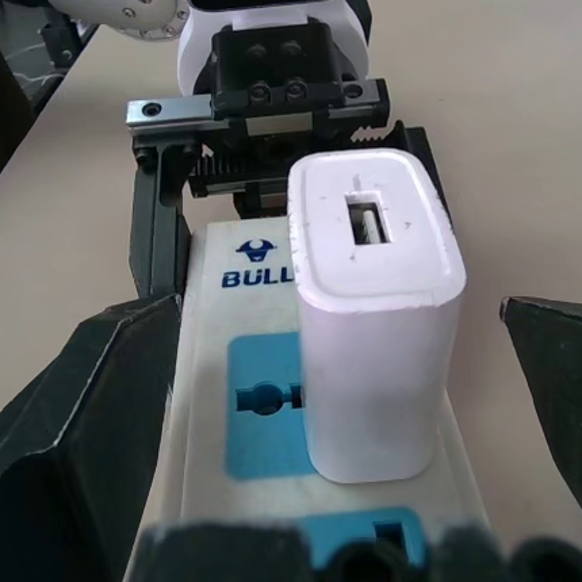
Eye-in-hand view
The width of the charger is 22 mm.
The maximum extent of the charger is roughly 60 mm.
